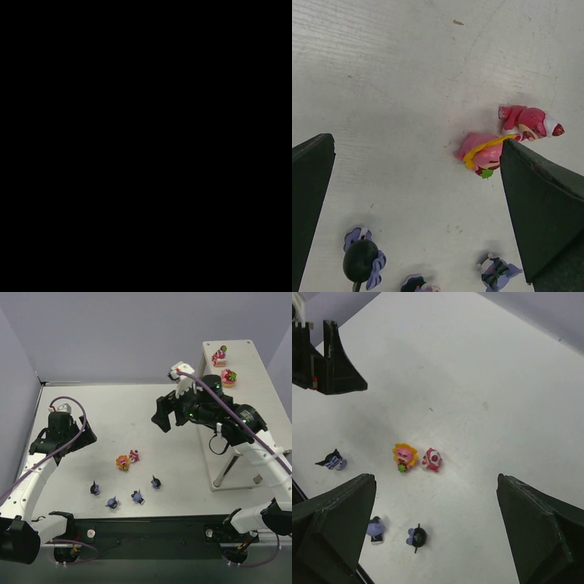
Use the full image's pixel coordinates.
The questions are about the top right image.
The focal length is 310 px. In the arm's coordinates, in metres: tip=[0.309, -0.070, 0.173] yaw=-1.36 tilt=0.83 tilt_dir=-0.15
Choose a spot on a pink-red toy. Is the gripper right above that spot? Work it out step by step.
Pink-red toy: at (529, 122)
Spot straight below the gripper: (363, 106)
Offset right in the image ≈ 0.161 m
Offset up in the image ≈ -0.016 m
Image right, in the arm's axes = (cos(yaw), sin(yaw)) = (cos(-1.36), sin(-1.36)) = (0.209, -0.978)
Image up, in the arm's axes = (-sin(yaw), cos(yaw)) = (0.978, 0.209)
Move = offset right × image right + offset up × image up = 0.161 × (0.209, -0.978) + (-0.016) × (0.978, 0.209) = (0.018, -0.161) m
New position = tip + move = (0.309, -0.070) + (0.018, -0.161) = (0.327, -0.231) m
Length of the move = √(0.018² + (-0.161)²) = 0.162 m
Lined up (within 0.02 m)? 0.162 ≥ 0.02, so no
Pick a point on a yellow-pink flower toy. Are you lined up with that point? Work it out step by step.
Yellow-pink flower toy: at (478, 151)
Spot straight below the gripper: (363, 106)
Offset right in the image ≈ 0.104 m
Offset up in the image ≈ -0.043 m
Image right, in the arm's axes = (cos(yaw), sin(yaw)) = (cos(-1.36), sin(-1.36)) = (0.209, -0.978)
Image up, in the arm's axes = (-sin(yaw), cos(yaw)) = (0.978, 0.209)
Move = offset right × image right + offset up × image up = 0.104 × (0.209, -0.978) + (-0.043) × (0.978, 0.209) = (-0.020, -0.111) m
New position = tip + move = (0.309, -0.070) + (-0.020, -0.111) = (0.289, -0.181) m
Length of the move = √((-0.020)² + (-0.111)²) = 0.113 m
Lined up (within 0.02 m)? 0.113 ≥ 0.02, so no
